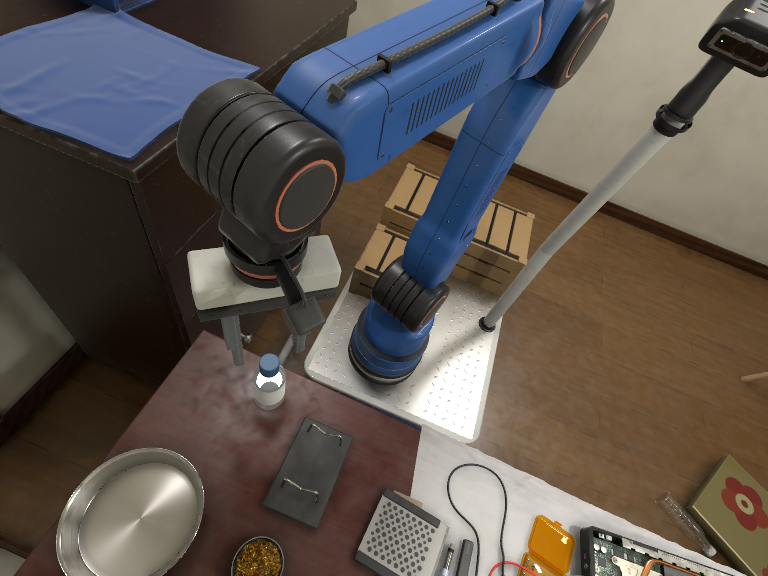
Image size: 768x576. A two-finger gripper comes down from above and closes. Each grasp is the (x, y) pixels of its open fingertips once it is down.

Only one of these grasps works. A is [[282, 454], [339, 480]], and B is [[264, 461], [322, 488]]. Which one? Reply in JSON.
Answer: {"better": "A", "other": "finger_hits_object"}

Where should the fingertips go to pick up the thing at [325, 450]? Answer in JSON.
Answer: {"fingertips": [[281, 456], [339, 482]]}

